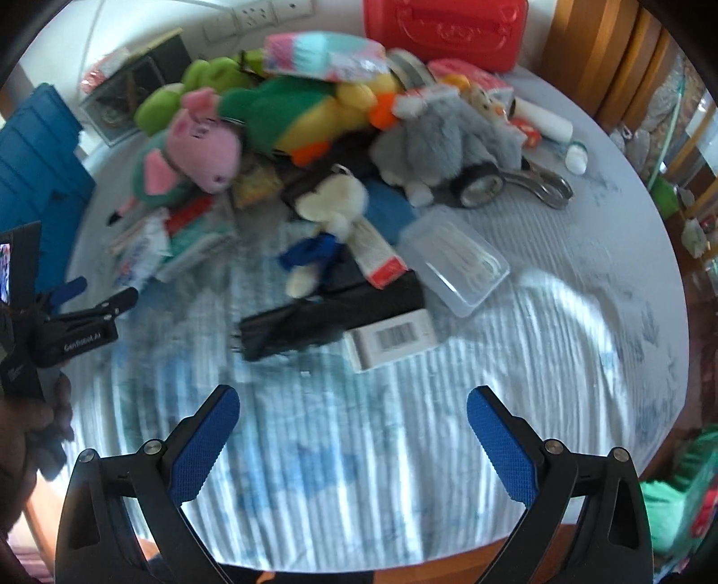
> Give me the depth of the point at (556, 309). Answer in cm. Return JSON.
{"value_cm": 22.1}
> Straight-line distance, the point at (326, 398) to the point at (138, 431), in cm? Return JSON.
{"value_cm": 22.3}
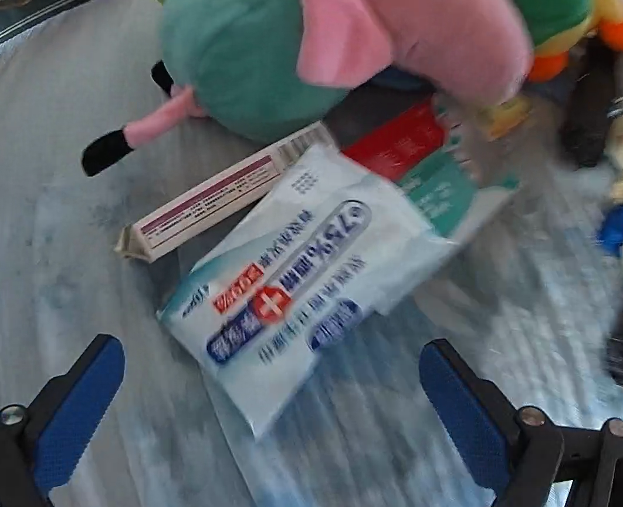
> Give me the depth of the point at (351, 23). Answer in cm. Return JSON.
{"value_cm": 13.0}
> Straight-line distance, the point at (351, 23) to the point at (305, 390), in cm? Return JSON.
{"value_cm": 16.5}
